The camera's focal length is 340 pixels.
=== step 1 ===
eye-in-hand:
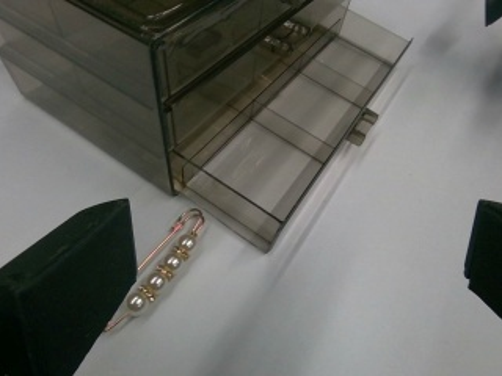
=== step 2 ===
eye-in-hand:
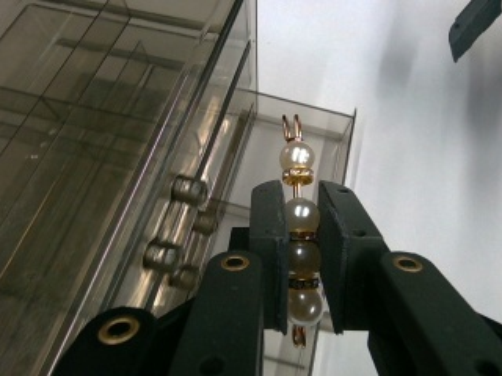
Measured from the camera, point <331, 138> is 23.4 cm away.
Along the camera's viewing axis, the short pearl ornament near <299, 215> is 9.7 cm out.
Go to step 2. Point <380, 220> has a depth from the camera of 21.2 cm.
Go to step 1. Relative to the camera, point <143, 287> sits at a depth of 16.8 cm.
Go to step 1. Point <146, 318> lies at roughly 16.9 cm from the camera.
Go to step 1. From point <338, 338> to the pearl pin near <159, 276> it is 9.7 cm.
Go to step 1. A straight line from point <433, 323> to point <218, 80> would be 17.7 cm long.
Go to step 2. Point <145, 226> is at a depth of 11.0 cm.
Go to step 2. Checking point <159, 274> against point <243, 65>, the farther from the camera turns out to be point <243, 65>.
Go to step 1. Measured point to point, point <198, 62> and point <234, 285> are 11.4 cm apart.
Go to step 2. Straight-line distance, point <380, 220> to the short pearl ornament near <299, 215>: 13.4 cm.
